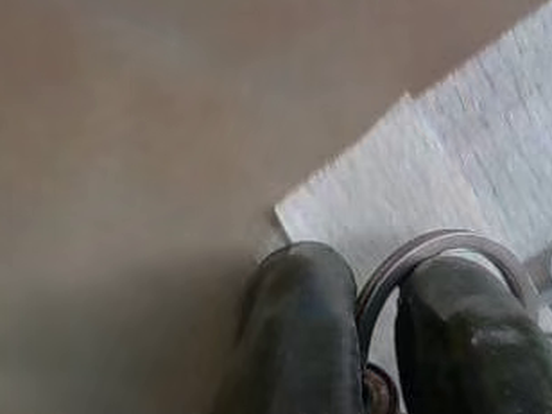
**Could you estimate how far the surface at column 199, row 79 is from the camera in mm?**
106 millimetres

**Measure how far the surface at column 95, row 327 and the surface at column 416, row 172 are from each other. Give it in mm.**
58 millimetres

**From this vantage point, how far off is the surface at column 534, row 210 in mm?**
127 millimetres

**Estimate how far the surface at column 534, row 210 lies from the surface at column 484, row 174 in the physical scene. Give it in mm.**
13 millimetres

